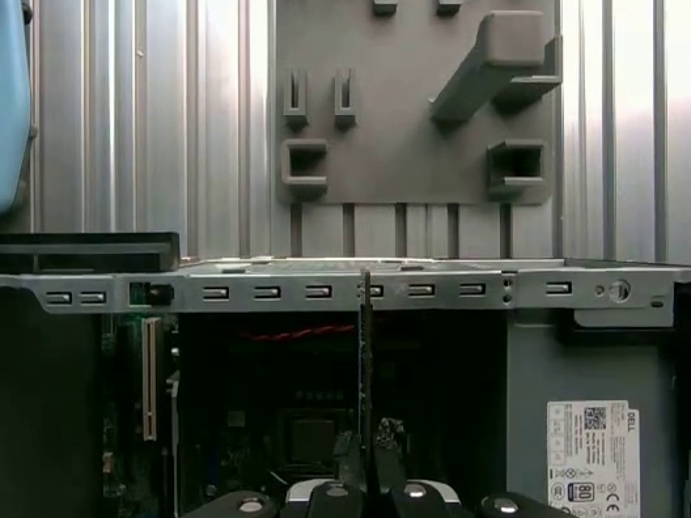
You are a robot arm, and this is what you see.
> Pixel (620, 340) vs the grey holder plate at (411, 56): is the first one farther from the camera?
No.
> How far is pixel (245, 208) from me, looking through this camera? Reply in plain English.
The distance between the lens and pixel (245, 208) is 38.9 cm.
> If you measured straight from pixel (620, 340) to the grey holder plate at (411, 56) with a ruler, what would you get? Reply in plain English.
Pixel (620, 340) and the grey holder plate at (411, 56) sit about 24.9 cm from each other.
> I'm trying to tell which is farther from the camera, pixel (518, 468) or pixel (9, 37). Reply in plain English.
Given pixel (518, 468) and pixel (9, 37), the farther one from the lens is pixel (9, 37).
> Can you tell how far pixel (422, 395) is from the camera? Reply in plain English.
Along the camera's viewing axis, pixel (422, 395) is 38.4 cm out.
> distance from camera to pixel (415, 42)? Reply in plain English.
Pixel (415, 42) lies at roughly 38.2 cm from the camera.
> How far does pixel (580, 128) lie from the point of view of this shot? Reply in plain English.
Relative to the camera, pixel (580, 128) sits at a depth of 39.2 cm.
